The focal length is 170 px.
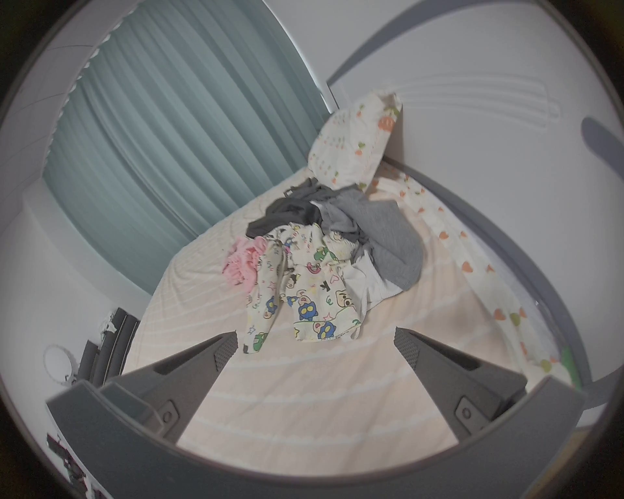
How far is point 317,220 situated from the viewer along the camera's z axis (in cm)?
47.2

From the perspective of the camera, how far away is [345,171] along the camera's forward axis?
1.703 feet

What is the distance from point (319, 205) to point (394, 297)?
310 millimetres

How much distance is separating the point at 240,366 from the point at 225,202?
145.3 centimetres

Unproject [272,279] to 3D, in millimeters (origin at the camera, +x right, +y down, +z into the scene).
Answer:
(-97, 76, 412)

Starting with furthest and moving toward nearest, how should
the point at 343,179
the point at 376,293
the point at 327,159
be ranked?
the point at 327,159 > the point at 343,179 > the point at 376,293

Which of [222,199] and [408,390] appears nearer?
[408,390]

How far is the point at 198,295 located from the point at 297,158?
132.1cm

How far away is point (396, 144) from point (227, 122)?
125.1 centimetres

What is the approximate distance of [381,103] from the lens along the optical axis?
1.214ft

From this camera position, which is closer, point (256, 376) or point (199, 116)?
point (256, 376)

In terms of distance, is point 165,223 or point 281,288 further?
point 165,223

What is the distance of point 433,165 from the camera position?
0.38 meters

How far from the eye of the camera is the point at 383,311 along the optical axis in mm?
287

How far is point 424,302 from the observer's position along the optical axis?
0.26 meters

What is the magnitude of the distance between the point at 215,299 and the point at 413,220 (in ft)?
2.30

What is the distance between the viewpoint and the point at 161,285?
3.606 feet

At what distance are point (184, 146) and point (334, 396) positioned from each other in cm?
175.0

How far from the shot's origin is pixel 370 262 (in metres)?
0.33

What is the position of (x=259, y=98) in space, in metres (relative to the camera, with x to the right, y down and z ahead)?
(-0.397, -1.173, 1.002)

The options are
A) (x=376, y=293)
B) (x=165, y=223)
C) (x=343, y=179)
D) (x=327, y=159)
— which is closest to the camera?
(x=376, y=293)

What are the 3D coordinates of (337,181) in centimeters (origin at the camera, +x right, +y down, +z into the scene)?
(9.0, -23.3, 54.9)

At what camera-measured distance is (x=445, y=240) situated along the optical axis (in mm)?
310
